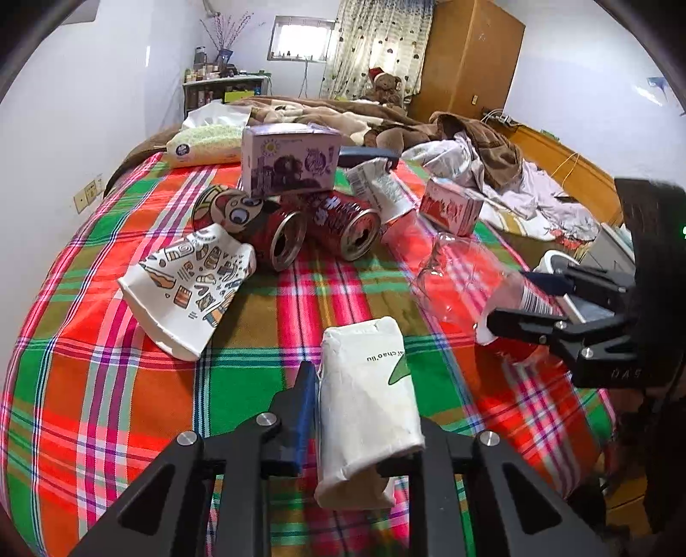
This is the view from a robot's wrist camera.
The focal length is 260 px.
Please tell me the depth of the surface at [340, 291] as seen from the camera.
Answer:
19.6 cm
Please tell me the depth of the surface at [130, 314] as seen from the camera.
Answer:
14.4 cm
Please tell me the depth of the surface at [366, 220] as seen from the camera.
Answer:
20.3 cm
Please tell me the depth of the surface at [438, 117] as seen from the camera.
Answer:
85.1 cm
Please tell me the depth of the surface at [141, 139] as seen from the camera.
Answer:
104.5 cm
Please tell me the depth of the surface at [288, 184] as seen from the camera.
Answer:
17.9 cm
